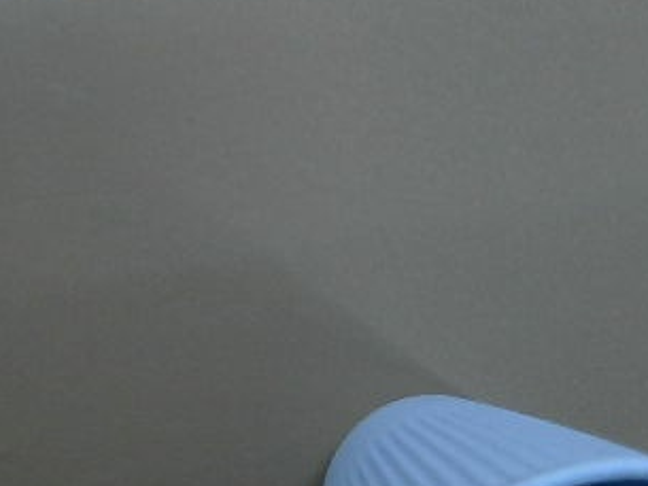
Q: What's the distance from my viewpoint to the spot at pixel (447, 98)?
A: ~25.7 centimeters
Q: Checking: how far is the spot at pixel (137, 450) from my camera right now?
A: ~24.9 centimeters
Q: In this picture, how far from the camera is the spot at pixel (400, 376)?
A: ~25.8 centimeters
Q: Please give distance of the spot at pixel (137, 450) from the spot at pixel (564, 58).
A: ~14.8 centimeters
